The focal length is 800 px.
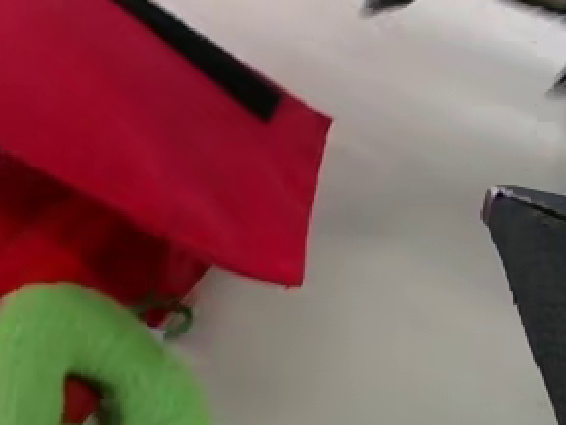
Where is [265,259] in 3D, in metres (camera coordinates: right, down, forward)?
(-0.005, 0.013, 0.226)

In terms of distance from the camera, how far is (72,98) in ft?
0.766

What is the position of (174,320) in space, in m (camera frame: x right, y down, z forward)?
(-0.037, 0.036, 0.270)

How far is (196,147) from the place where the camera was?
25.3 centimetres

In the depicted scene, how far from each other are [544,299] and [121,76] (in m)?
0.185

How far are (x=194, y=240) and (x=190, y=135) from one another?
0.053 meters

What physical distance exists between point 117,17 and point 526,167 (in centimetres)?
25.4

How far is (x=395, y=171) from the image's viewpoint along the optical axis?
39.4 centimetres

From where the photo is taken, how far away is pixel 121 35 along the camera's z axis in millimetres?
275

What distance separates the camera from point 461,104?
1.553ft

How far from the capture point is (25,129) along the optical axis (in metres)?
0.218

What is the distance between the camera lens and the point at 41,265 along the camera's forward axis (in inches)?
9.49

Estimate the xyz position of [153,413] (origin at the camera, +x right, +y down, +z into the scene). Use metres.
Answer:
(-0.034, 0.053, 0.214)

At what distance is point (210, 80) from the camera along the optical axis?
0.961 ft

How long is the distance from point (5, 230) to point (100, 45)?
70 millimetres

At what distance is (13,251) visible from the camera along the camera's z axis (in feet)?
0.790
